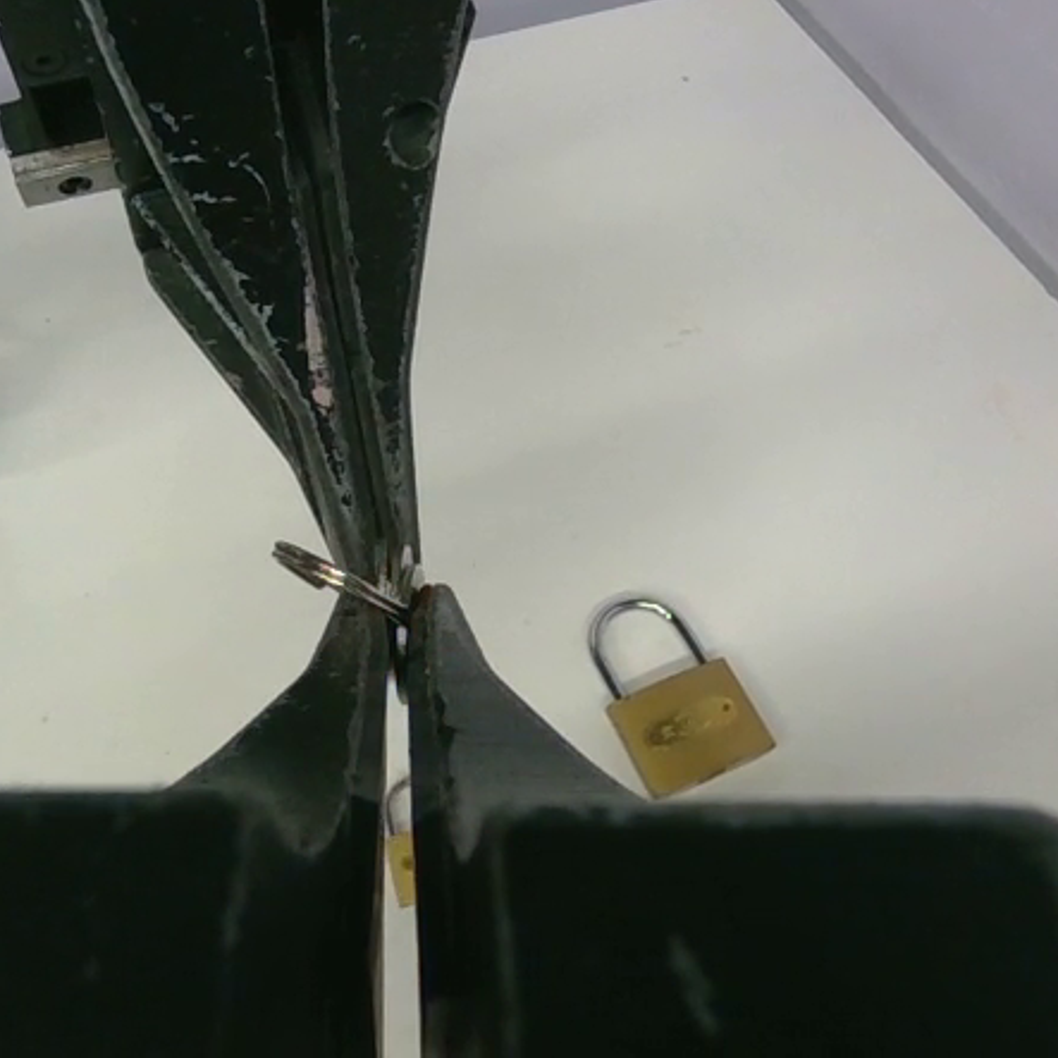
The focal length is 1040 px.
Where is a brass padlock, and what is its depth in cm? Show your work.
Location: (689, 724)
Opposite edges: (623, 600), (716, 774)
Size in the image = sqrt((716 - 623)**2 + (774 - 600)**2) = 197 px
Physical size ~ 10.2 cm
Depth = focal length * physical size / size in the image = 1040 * 10.2 / 197 = 53.8 cm
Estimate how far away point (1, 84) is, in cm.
75.3
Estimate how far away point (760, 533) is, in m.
0.575
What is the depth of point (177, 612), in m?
0.549
